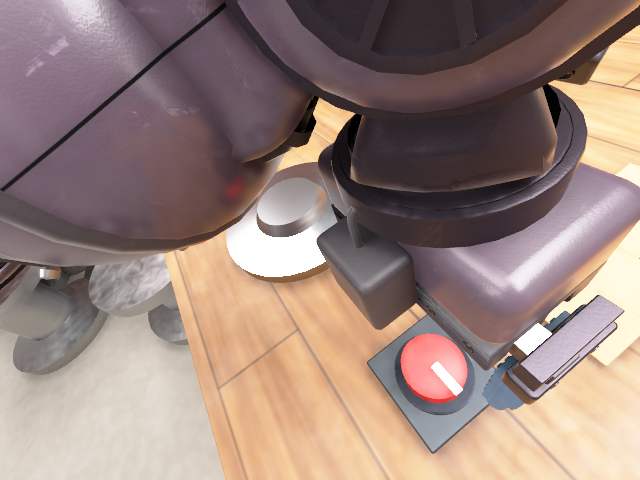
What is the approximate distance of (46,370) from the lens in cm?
152.1

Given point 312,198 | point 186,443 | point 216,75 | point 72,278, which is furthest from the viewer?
point 72,278

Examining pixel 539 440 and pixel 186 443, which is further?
pixel 186 443

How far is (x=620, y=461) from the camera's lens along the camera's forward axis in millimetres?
226

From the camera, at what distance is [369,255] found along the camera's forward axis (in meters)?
0.10

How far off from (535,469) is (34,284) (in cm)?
186.9

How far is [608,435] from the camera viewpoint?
0.24 meters

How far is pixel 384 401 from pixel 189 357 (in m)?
1.30

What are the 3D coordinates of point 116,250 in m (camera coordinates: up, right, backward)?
(-0.003, -0.059, -0.086)

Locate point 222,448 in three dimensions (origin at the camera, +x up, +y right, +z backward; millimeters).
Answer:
(-223, -104, -316)

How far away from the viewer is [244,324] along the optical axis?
15.72 inches

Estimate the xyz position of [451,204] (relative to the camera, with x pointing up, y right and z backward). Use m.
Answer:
(0.009, 0.032, -0.072)

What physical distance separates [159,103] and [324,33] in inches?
1.65

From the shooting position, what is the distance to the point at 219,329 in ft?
1.33

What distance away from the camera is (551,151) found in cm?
6.2

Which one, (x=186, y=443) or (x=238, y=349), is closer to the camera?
(x=238, y=349)

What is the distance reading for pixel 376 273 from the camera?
9.4cm

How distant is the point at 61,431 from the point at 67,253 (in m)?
1.85

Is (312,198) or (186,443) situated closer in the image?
(312,198)

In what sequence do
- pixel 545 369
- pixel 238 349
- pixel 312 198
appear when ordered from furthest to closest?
1. pixel 312 198
2. pixel 238 349
3. pixel 545 369

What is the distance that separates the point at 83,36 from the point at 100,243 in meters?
0.05

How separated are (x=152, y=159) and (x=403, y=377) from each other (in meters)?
0.29

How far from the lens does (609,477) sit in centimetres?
22.3
